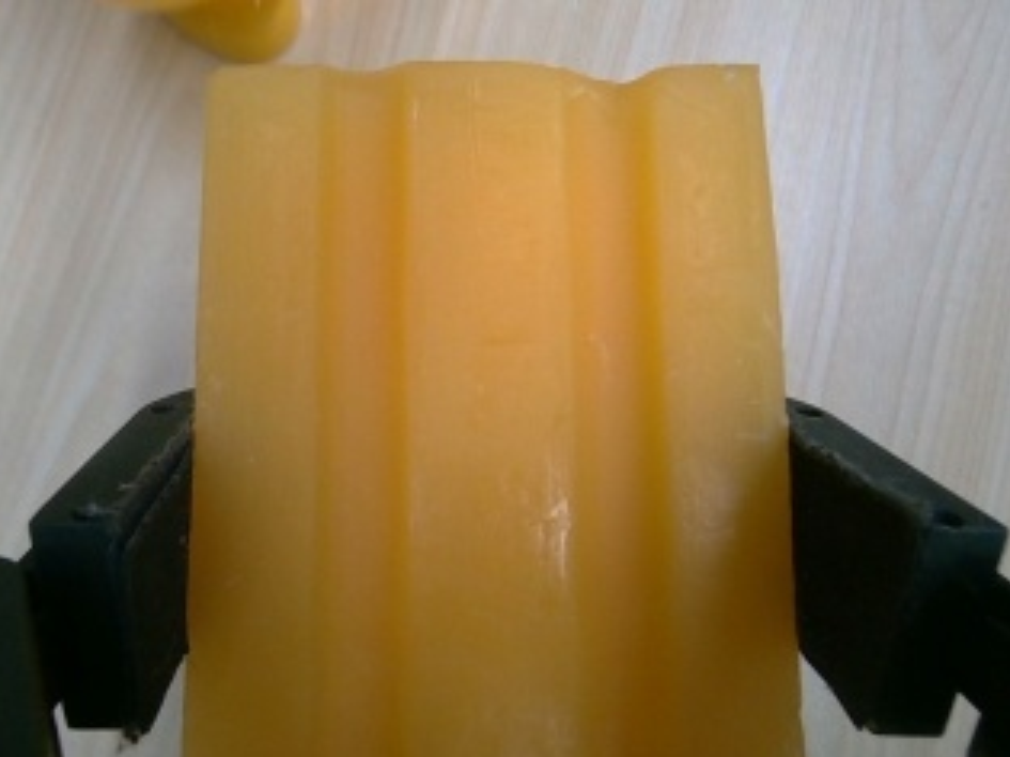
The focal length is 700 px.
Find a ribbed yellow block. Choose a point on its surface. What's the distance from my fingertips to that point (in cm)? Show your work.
Where the fingertips would meet: pixel (473, 431), depth ≈ 11.4 cm
Ribbed yellow block: pixel (492, 585), depth ≈ 7.5 cm
Forward = object depth - fingertip depth = 7.5 - 11.4 = -3.9 cm
Right of the fingertips ≈ -0.1 cm
Down from the fingertips ≈ 1.4 cm
Total distance = sqrt(forward^2 + right^2 + down^2) = sqrt((-3.9)^2 + (-0.1)^2 + 1.4^2) = 4.1 cm
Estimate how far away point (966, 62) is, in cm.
18.3
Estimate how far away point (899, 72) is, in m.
0.183
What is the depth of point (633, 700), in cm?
7.6
